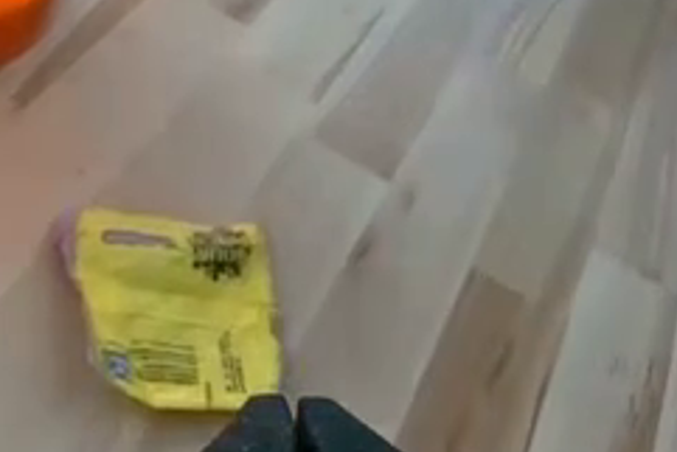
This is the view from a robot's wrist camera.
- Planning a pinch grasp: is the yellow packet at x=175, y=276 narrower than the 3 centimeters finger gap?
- Nope.
